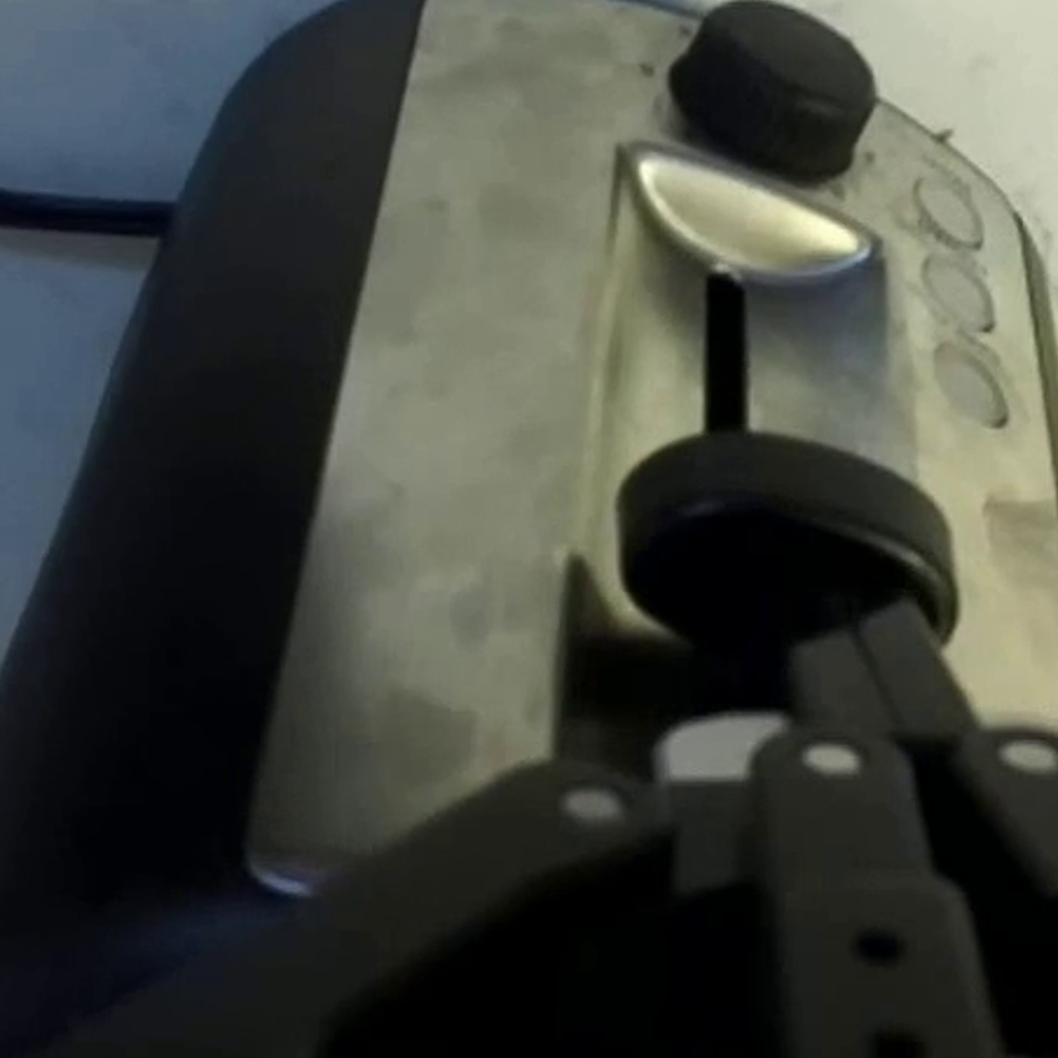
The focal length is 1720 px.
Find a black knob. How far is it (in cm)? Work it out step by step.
Pixel: (775, 87)
Edges: (687, 52), (865, 125)
Size in pixels = √((865 - 687)² + (125 - 52)²) = 192 px
True size ≈ 2.7 cm
Depth = focal length · true size / size in pixels = 1720 · 2.7 / 192 = 24.2 cm
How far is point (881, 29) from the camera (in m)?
0.279
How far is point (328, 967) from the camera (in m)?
0.103
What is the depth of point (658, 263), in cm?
22.8
